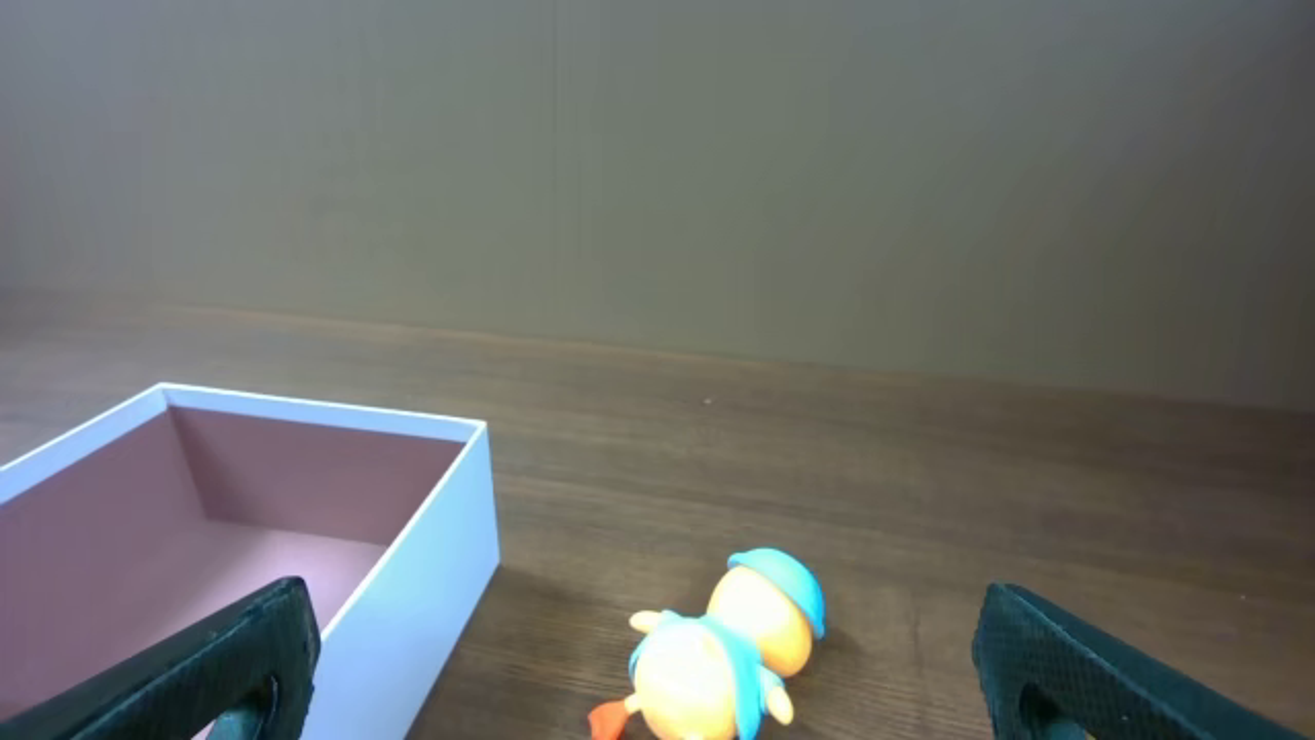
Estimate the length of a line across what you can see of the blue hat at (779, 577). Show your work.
True size ≈ 4.3 cm
Endpoints: (748, 551), (825, 614)
Apparent size = √((825 − 748)² + (614 − 551)²) = 99 px
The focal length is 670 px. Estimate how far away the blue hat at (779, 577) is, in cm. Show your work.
Distance = focal length × true size ÷ apparent size = 670 × 4.3 ÷ 99 = 29.1 cm
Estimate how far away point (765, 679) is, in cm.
27.2
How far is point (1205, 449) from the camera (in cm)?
50.4
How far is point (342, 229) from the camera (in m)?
0.657
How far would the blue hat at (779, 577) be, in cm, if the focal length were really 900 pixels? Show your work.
Distance = focal length × true size ÷ apparent size = 900 × 4.3 ÷ 99 = 39.1 cm
